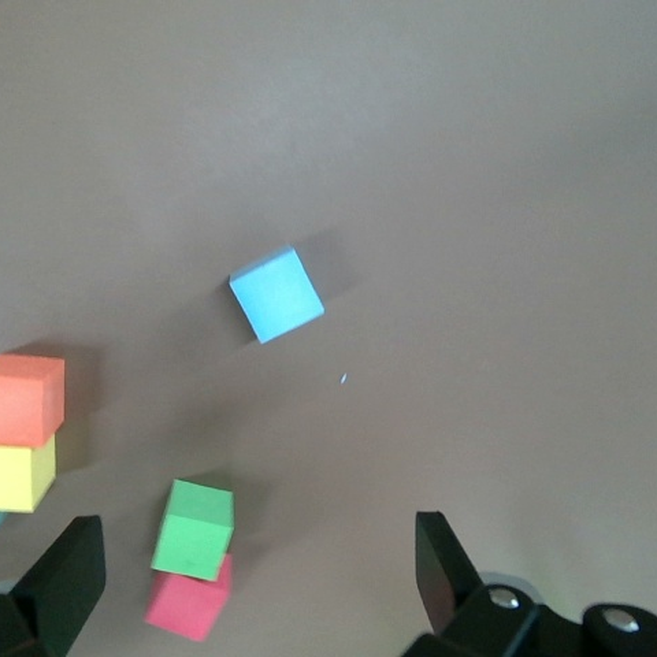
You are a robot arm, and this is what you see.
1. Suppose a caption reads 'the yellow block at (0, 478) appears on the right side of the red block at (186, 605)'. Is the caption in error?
yes
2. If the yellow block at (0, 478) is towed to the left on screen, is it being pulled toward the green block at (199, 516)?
no
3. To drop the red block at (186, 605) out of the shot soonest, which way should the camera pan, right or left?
right
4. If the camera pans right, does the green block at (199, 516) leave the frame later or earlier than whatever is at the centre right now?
earlier
